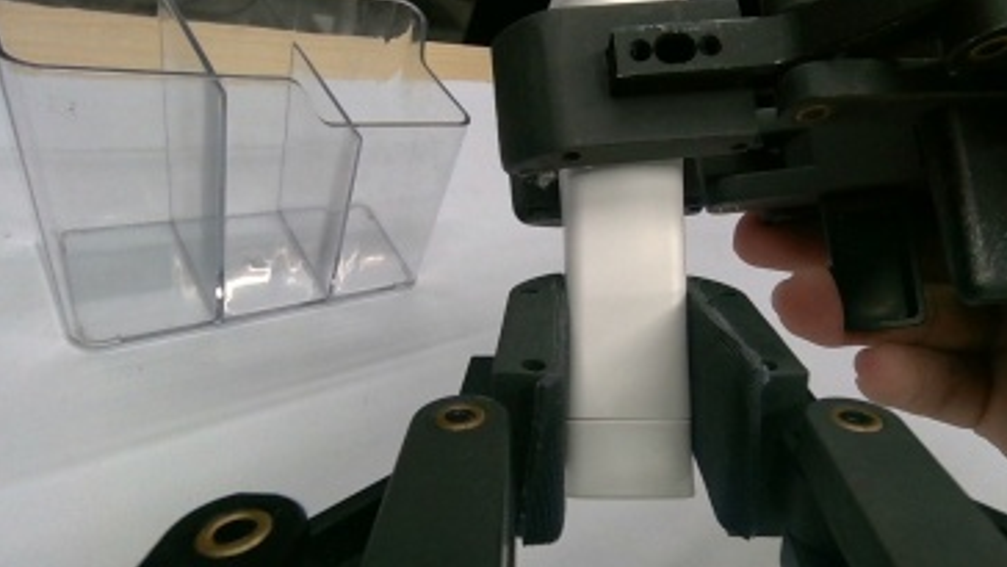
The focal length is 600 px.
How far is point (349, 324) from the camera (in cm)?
24.7
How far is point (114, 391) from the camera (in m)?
0.191
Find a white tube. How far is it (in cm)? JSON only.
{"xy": [626, 452], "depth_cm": 9.3}
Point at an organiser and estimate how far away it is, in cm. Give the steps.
Position in the image: (242, 123)
Endpoints: (26, 174), (450, 95)
Span in pixels = sqrt((450 - 26)^2 + (174 - 95)^2) = 431 px
True span ≈ 12.8 cm
Depth = focal length * true span / span in pixels = 600 * 12.8 / 431 = 17.8 cm
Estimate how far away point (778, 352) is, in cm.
8.0
